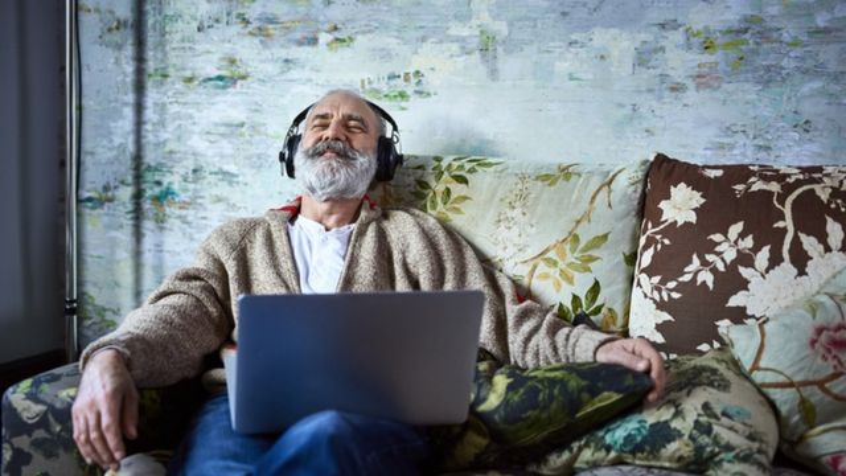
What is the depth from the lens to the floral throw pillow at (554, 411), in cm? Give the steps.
Edge pixels: (439, 468), (649, 376)
Physical size across the line of sight ≈ 35.7 cm
Apparent size = √((649 - 439)² + (468 - 376)²) = 229 px
Focal length ≈ 760 px
Depth = focal length × physical size / apparent size = 760 × 35.7 / 229 = 118.5 cm
